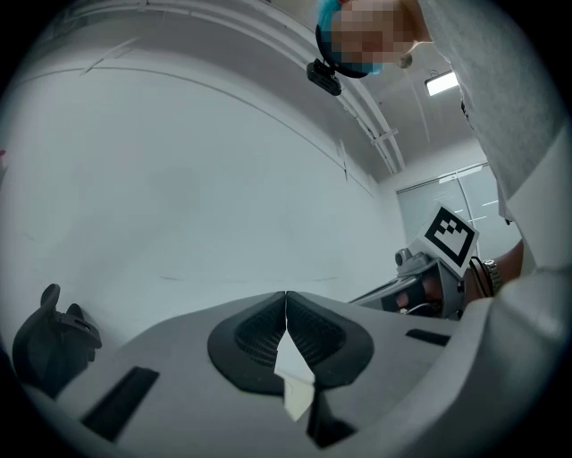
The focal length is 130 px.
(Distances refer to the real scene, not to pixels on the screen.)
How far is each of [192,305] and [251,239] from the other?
35.8 cm

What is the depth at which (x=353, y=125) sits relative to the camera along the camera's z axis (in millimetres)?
1773

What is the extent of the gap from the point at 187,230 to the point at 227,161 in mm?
370

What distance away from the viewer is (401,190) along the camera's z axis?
1878mm

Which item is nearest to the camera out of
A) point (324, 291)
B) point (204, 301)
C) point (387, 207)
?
point (204, 301)

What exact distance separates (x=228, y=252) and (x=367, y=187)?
200.2 cm

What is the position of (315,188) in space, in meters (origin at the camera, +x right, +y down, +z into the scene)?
(0.215, -0.284, 0.945)

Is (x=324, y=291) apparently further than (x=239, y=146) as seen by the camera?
Yes

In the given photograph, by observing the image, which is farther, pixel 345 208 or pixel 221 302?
pixel 345 208

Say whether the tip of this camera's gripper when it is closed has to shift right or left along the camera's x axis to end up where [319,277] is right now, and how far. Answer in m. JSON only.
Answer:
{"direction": "right", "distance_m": 0.205}

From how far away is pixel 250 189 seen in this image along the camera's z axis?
63.6cm

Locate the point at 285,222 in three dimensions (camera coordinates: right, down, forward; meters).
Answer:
(0.000, -0.027, 0.725)

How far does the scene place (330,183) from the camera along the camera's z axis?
109.2 cm

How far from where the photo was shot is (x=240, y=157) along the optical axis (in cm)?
63.0

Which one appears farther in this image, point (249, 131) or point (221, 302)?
point (249, 131)

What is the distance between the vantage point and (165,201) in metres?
0.41

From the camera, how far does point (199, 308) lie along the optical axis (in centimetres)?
40.7

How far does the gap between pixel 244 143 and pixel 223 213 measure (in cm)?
42.2

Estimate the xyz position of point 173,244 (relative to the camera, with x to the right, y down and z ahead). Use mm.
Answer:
(-403, 63, 403)

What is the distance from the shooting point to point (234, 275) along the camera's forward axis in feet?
1.69

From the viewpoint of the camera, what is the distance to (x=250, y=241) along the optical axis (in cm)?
58.8

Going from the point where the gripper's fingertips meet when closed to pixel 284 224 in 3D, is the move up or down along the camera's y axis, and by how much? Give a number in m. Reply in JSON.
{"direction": "up", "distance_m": 0.070}

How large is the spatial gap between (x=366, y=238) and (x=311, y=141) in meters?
1.15

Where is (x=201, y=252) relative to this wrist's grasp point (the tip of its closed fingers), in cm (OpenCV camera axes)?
(-32.6, 4.3, 34.8)

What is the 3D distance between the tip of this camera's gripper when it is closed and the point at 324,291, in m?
0.82

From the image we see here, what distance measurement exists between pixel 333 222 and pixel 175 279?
1.01m

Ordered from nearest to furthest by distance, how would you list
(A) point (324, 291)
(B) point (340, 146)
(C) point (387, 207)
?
(A) point (324, 291)
(B) point (340, 146)
(C) point (387, 207)
